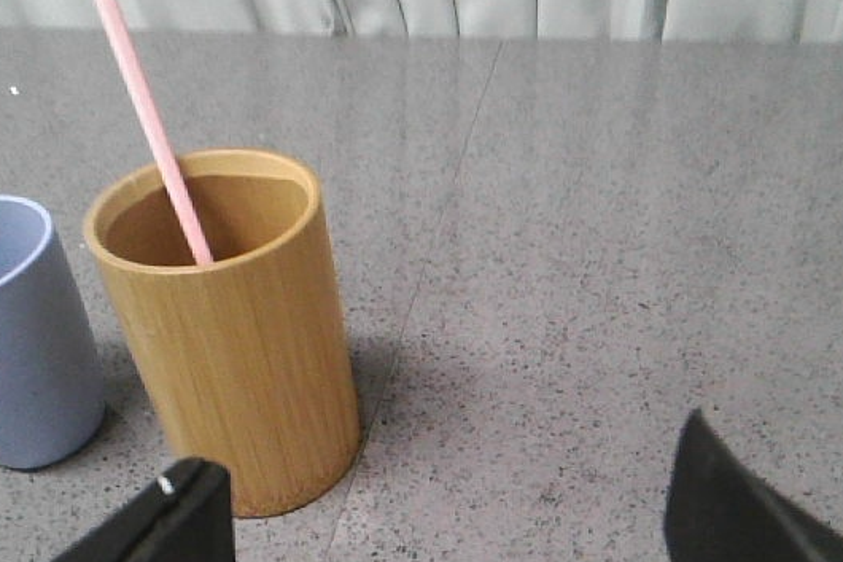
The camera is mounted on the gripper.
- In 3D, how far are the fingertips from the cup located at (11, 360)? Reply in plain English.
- I'd put it at 25.6 centimeters.
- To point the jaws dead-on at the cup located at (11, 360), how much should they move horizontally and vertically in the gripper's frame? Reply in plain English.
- It's 16.8 centimeters left and 6.3 centimeters down in the gripper's frame.
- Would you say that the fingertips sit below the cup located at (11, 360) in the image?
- Yes.
